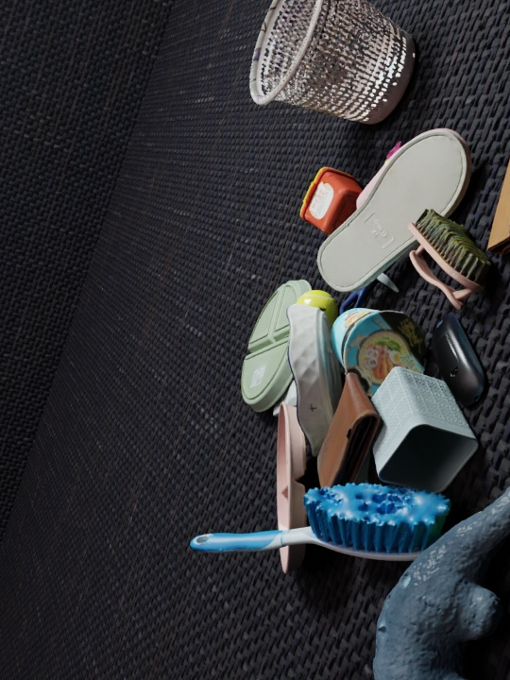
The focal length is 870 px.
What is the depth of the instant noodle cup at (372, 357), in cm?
110.2
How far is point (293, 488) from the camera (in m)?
1.160
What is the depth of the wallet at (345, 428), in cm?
100.7
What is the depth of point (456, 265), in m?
1.001
